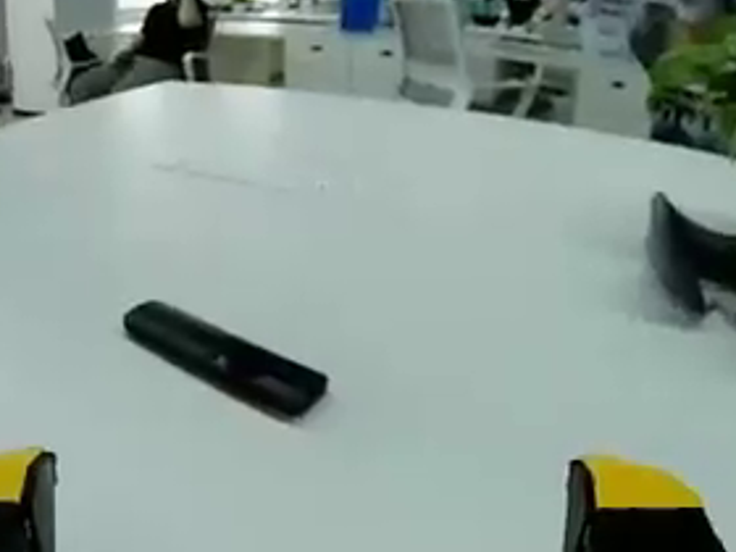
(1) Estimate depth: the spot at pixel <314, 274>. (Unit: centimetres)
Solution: Around 46.8 centimetres
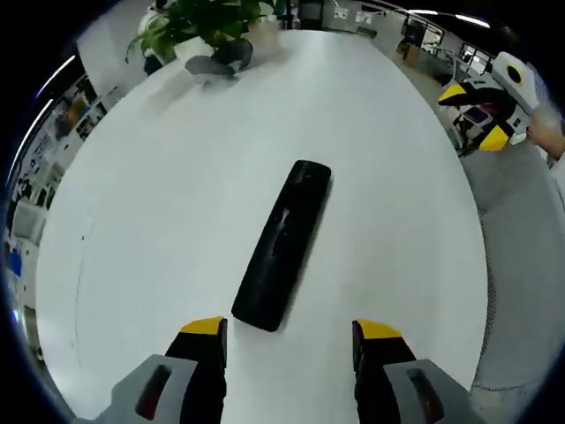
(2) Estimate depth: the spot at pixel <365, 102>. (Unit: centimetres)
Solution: Around 24.8 centimetres
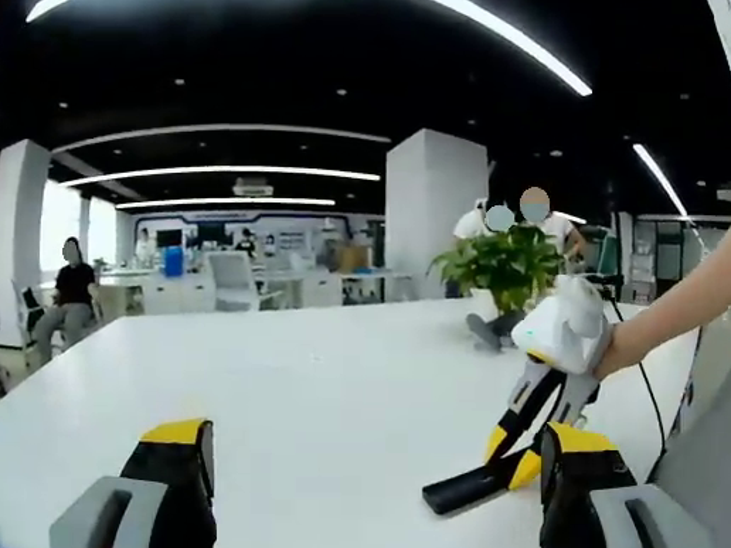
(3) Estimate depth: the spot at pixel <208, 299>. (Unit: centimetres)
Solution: Around 231.6 centimetres
